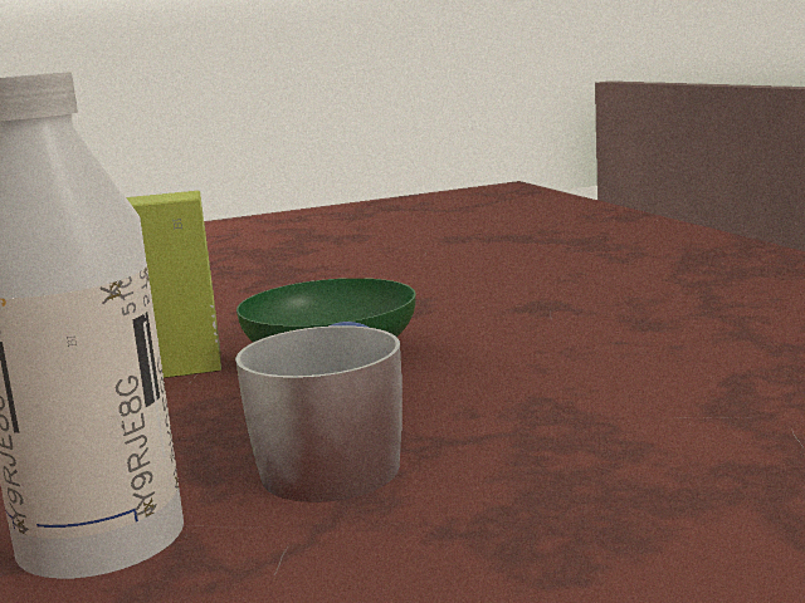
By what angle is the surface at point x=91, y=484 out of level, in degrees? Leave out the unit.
90

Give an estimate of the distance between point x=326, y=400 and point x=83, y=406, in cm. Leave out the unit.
8.6

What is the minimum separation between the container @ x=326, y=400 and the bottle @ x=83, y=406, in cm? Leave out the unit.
3.0

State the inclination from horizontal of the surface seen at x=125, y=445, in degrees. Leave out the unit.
90

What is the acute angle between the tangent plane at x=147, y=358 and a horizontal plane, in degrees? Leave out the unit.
90

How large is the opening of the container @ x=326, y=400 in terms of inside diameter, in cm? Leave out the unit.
6.1

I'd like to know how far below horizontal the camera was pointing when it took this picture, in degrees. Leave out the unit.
15

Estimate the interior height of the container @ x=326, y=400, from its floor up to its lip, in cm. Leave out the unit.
4.6

